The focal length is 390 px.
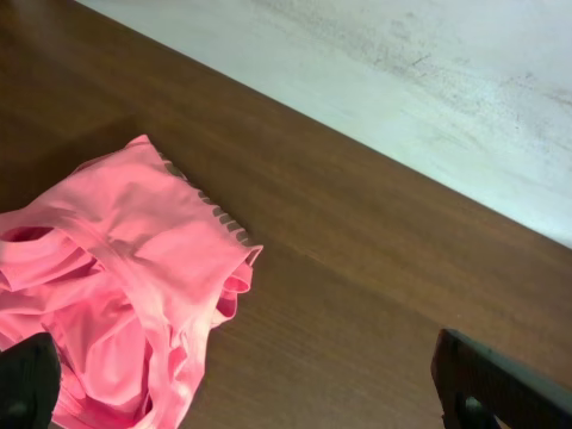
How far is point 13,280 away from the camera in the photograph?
275mm

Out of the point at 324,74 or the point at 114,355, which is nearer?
the point at 114,355

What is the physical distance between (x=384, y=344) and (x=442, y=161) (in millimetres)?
200

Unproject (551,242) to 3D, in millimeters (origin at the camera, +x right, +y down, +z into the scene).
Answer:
(308, 33, 480)

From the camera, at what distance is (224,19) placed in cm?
35.4

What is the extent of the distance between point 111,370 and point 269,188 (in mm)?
227

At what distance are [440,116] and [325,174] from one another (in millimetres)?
126

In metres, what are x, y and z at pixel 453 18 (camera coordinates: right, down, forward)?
(0.113, -0.134, 0.274)

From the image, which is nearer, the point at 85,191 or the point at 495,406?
the point at 495,406

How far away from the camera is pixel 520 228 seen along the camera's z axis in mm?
474

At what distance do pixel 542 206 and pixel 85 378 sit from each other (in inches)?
18.43

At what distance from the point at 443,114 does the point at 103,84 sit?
34.1 cm

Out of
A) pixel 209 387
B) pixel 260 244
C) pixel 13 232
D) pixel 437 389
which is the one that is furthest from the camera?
pixel 260 244

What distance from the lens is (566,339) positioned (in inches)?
17.84

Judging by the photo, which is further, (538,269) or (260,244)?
(538,269)

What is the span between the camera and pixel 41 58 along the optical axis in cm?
38.5

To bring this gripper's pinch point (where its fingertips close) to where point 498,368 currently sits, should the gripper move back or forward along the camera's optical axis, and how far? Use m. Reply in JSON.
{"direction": "back", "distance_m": 0.018}

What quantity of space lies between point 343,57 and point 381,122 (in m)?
0.09

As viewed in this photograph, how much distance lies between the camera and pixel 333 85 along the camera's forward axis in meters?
0.38

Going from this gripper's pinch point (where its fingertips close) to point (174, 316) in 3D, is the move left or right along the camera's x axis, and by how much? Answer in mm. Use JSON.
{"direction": "left", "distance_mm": 81}

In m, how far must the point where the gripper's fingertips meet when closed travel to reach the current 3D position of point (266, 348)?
0.29

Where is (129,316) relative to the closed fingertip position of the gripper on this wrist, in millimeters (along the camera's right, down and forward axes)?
(-117, 49, 208)

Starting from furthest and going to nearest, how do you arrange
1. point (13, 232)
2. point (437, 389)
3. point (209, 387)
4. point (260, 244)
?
point (260, 244) → point (209, 387) → point (13, 232) → point (437, 389)

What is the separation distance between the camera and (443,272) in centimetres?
43.7

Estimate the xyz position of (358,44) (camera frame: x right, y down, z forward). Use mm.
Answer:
(58, -140, 324)

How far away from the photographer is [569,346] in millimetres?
452

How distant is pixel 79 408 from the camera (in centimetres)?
29.3
